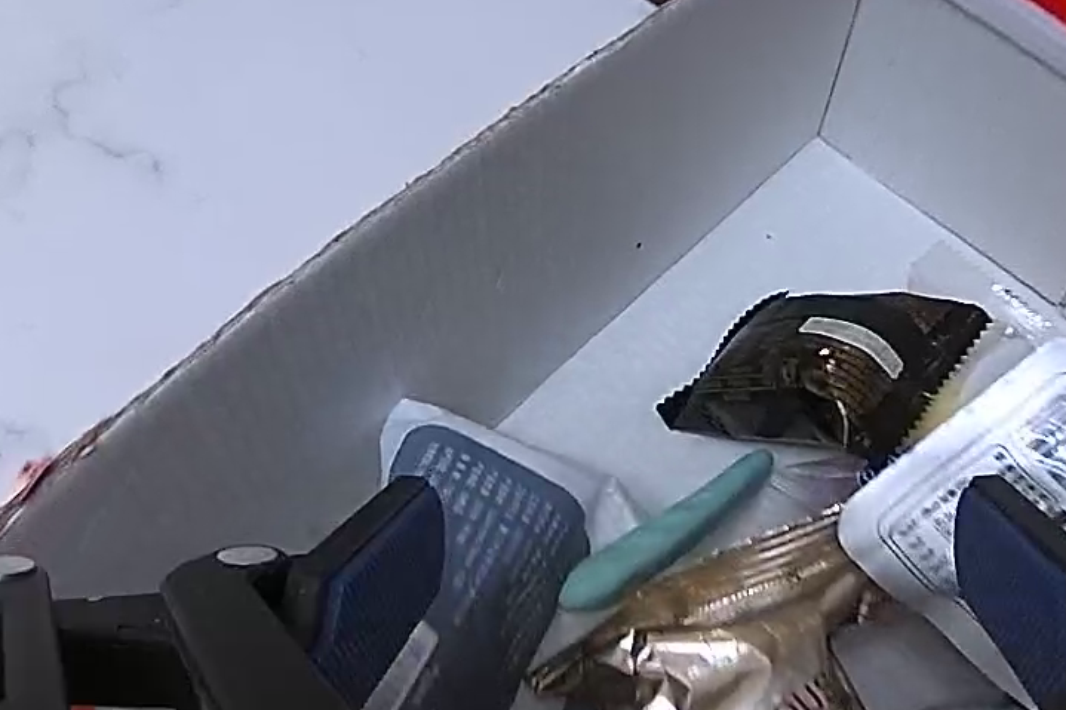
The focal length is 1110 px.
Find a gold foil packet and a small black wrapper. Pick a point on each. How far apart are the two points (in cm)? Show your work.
Gold foil packet: at (715, 652), depth ≈ 20.7 cm
Small black wrapper: at (847, 371), depth ≈ 26.2 cm
Offset across the image ≈ 5.9 cm
Depth offset = 26.2 - 20.7 = 5.5 cm
Distance = sqrt(offset across the image^2 + depth offset^2) = sqrt(5.9^2 + 5.5^2) = 8.1 cm
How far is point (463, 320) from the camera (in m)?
0.247
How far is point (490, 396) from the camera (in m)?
0.280
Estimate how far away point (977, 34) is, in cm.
30.1
